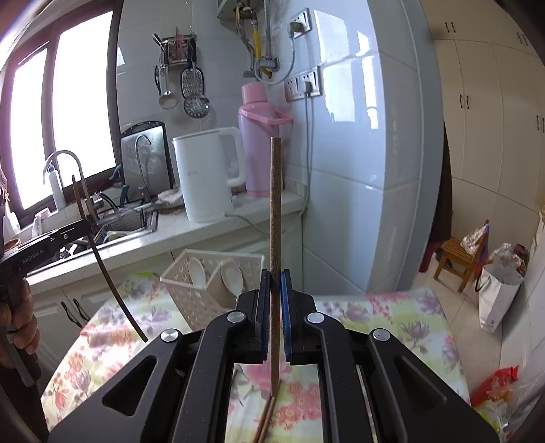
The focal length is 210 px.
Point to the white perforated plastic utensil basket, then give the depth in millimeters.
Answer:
(204,290), 266 millimeters

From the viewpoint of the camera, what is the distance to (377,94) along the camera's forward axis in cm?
33.6

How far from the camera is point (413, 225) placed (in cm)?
54.0

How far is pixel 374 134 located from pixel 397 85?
0.138 metres

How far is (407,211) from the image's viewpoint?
0.497 meters

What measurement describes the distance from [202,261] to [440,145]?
63.5cm

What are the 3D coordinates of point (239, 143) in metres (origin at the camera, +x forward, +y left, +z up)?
(0.552, 0.092, 0.215)

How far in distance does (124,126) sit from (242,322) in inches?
45.09

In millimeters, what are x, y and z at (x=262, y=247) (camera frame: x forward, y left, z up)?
(715, 34, -88)

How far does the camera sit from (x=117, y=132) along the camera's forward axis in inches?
31.68

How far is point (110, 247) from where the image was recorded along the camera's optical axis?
1.636 feet

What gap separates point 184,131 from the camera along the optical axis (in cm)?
82.3

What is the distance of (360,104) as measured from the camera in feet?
1.267

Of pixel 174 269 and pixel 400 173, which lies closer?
pixel 174 269

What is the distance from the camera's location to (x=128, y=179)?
84.3 cm

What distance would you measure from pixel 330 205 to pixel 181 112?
29.30 inches

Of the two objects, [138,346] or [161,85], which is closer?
[138,346]
